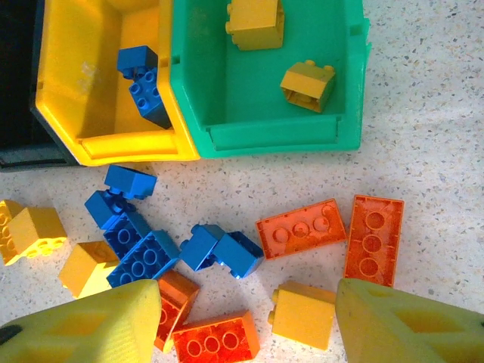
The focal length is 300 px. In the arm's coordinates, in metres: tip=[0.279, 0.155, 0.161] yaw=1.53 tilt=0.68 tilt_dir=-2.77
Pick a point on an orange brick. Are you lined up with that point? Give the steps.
Orange brick: pixel (314, 226)
Going straight down, the gripper lands at: (305, 255)
Offset right in the image ≈ 0.009 m
Offset up in the image ≈ 0.022 m
Image right, in the arm's axes = (cos(yaw), sin(yaw)) = (cos(1.53), sin(1.53)) = (0.041, 0.999)
Image up, in the arm's axes = (-sin(yaw), cos(yaw)) = (-0.999, 0.041)
Move = offset right * image right + offset up * image up = 0.009 * (0.041, 0.999) + 0.022 * (-0.999, 0.041) = (-0.022, 0.010) m
Goal = tip + move = (0.279, 0.155) + (-0.022, 0.010) = (0.257, 0.165) m
Distance to move = sqrt((-0.022)^2 + 0.010^2) = 0.024 m
Lined up (within 0.02 m)? 0.024 >= 0.02, so no
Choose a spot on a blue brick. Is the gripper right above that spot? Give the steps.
Blue brick: pixel (130, 183)
Going straight down, the gripper lands at: (305, 255)
Offset right in the image ≈ -0.143 m
Offset up in the image ≈ 0.061 m
Image right, in the arm's axes = (cos(yaw), sin(yaw)) = (cos(1.53), sin(1.53)) = (0.041, 0.999)
Image up, in the arm's axes = (-sin(yaw), cos(yaw)) = (-0.999, 0.041)
Move = offset right * image right + offset up * image up = -0.143 * (0.041, 0.999) + 0.061 * (-0.999, 0.041) = (-0.067, -0.140) m
Goal = tip + move = (0.279, 0.155) + (-0.067, -0.140) = (0.212, 0.015) m
Distance to move = sqrt((-0.067)^2 + (-0.140)^2) = 0.155 m
Lined up (within 0.02 m)? 0.155 >= 0.02, so no
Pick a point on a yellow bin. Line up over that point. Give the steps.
Yellow bin: pixel (85, 101)
Going straight down, the gripper lands at: (305, 255)
Offset right in the image ≈ -0.185 m
Offset up in the image ≈ 0.137 m
Image right, in the arm's axes = (cos(yaw), sin(yaw)) = (cos(1.53), sin(1.53)) = (0.041, 0.999)
Image up, in the arm's axes = (-sin(yaw), cos(yaw)) = (-0.999, 0.041)
Move = offset right * image right + offset up * image up = -0.185 * (0.041, 0.999) + 0.137 * (-0.999, 0.041) = (-0.144, -0.179) m
Goal = tip + move = (0.279, 0.155) + (-0.144, -0.179) = (0.135, -0.024) m
Distance to move = sqrt((-0.144)^2 + (-0.179)^2) = 0.230 m
Lined up already (within 0.02 m)? 0.230 >= 0.02, so no
